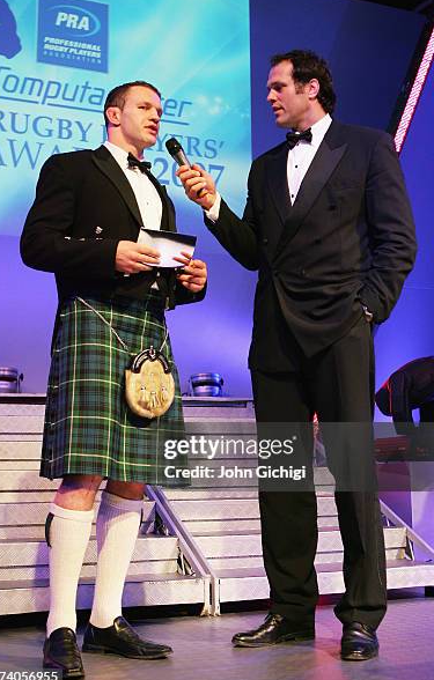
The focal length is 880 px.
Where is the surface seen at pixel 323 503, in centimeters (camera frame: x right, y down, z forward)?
(50, 77, 415)

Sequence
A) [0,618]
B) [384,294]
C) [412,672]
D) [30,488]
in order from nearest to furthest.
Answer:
1. [412,672]
2. [384,294]
3. [0,618]
4. [30,488]

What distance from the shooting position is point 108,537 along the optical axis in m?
2.45

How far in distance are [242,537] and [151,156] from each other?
3.64 metres

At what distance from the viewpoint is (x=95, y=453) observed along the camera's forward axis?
2.30 metres

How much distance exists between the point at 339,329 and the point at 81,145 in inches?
170

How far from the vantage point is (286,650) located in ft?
8.12

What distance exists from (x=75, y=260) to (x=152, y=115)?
0.54m

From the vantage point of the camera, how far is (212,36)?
7.09m

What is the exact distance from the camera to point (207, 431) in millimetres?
4833

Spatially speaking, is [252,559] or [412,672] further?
[252,559]

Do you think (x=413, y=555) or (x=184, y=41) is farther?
(x=184, y=41)

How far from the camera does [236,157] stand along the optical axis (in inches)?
274

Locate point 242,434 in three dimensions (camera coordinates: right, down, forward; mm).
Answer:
(143, 529, 4927)

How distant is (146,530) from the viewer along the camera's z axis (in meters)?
3.72

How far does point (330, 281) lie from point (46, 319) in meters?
4.46

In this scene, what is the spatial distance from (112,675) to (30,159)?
4859 mm

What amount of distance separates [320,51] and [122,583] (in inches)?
248

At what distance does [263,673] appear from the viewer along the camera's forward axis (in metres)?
2.18

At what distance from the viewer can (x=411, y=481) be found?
4018 mm

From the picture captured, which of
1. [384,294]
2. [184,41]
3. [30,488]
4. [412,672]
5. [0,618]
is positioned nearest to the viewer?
[412,672]

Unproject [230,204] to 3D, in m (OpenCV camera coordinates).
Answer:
(0.11, -1.06, 6.86)

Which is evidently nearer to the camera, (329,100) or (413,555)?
(329,100)
